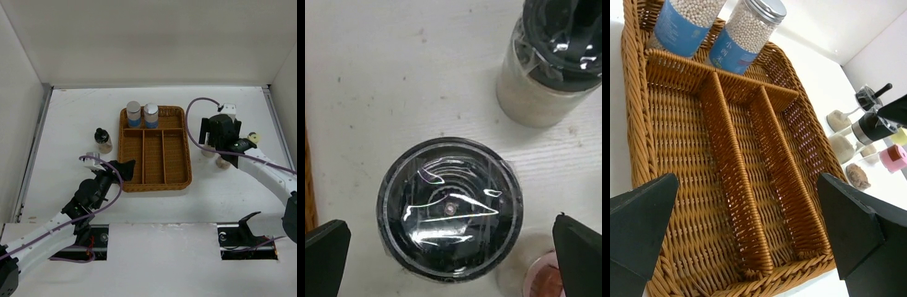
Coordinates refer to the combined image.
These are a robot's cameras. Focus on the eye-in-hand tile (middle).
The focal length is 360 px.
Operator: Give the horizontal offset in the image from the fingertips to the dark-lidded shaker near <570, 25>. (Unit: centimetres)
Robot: Right by 6.1 cm
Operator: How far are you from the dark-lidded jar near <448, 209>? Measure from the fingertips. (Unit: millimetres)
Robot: 10 mm
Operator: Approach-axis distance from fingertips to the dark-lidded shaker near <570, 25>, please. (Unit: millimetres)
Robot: 98 mm
